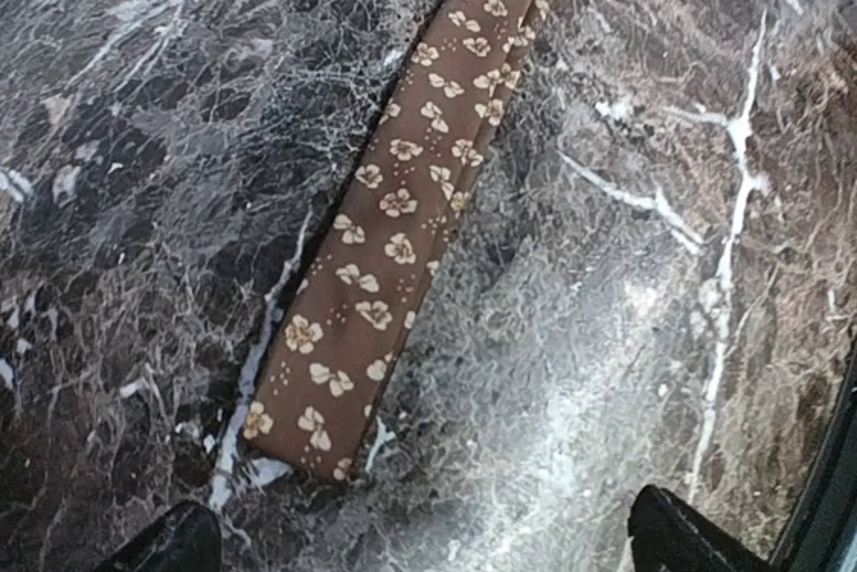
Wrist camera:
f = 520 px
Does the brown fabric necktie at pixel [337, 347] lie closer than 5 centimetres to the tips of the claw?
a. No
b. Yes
a. No
